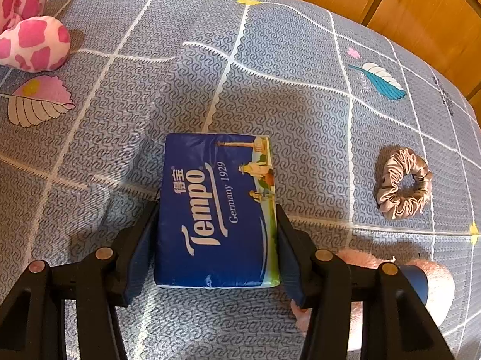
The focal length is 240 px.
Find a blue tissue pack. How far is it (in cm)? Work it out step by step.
Position in the image: (217, 219)
Edge pixels: (159, 210), (274, 211)
Span in pixels = sqrt((274 - 159)^2 + (211 - 210)^2) = 115 px
True span: about 5.0 cm
Distance = focal length * true span / span in pixels = 240 * 5.0 / 115 = 10.4 cm
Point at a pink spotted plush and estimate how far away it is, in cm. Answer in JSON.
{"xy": [28, 40], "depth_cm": 12.6}
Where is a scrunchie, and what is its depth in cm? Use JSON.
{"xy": [404, 162], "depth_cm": 13.1}
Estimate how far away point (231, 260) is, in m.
0.09
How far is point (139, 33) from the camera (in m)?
0.18
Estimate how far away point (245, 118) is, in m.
0.15
